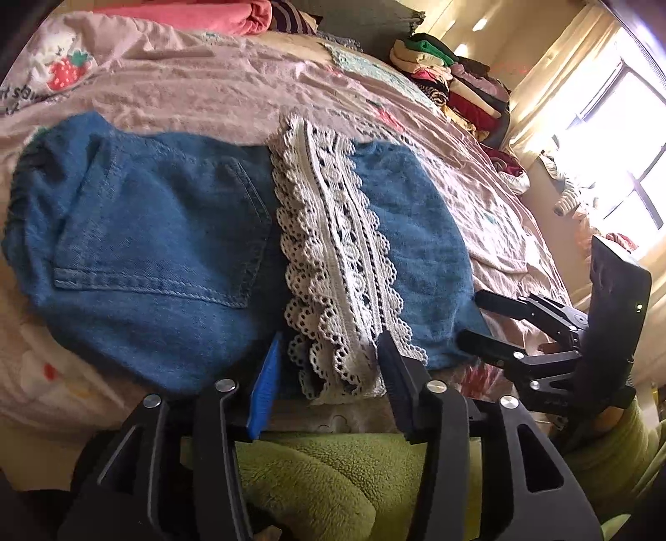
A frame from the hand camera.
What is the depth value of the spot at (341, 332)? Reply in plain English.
The spot at (341, 332) sits about 4.5 inches away.
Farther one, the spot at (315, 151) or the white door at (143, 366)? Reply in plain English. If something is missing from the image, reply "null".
null
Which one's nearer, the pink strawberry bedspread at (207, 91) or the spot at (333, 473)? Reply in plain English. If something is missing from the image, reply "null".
The spot at (333, 473) is in front.
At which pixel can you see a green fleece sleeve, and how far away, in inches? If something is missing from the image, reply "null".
(300, 478), 2.7 inches
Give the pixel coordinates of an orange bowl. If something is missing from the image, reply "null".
null
